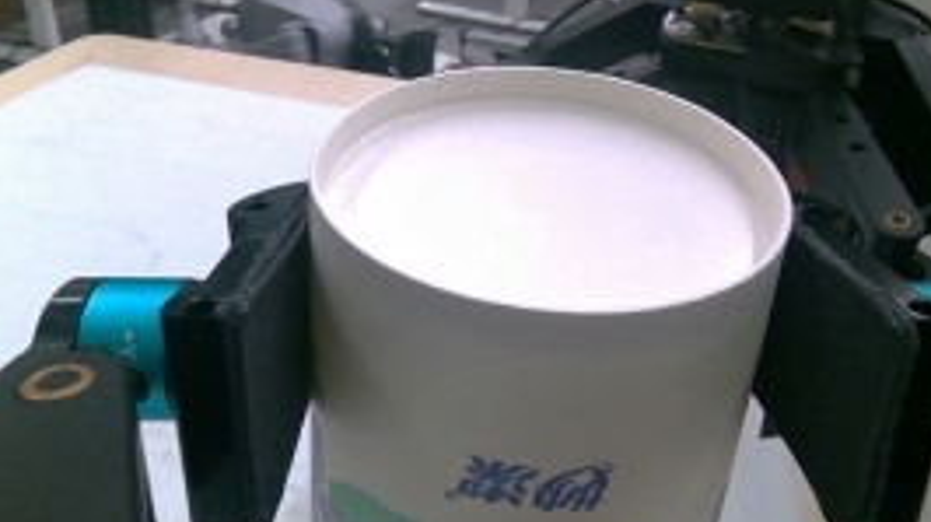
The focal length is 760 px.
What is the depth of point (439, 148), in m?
0.100
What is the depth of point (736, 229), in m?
0.089
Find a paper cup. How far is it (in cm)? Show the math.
Pixel: (547, 218)
Endpoints: (319, 357), (752, 368)
Size in pixels = √((752 − 319)² + (368 − 357)²) = 433 px
Physical size ≈ 5.0 cm
Depth = focal length × physical size / size in pixels = 760 × 5.0 / 433 = 8.8 cm
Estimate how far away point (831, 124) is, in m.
0.174
